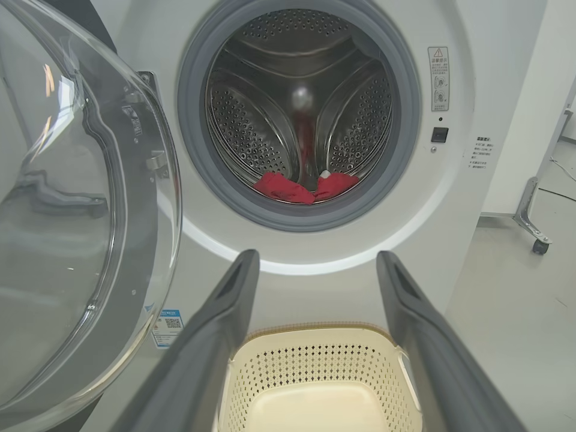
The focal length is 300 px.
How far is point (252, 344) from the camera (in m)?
0.473
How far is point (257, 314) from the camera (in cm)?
52.9
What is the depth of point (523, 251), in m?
1.028
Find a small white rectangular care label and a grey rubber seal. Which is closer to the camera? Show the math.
Small white rectangular care label: pixel (436, 51), depth ≈ 36.5 cm
Grey rubber seal: pixel (284, 216), depth ≈ 46.6 cm
Compare the depths: 36.5 < 46.6
Closer to the camera: small white rectangular care label
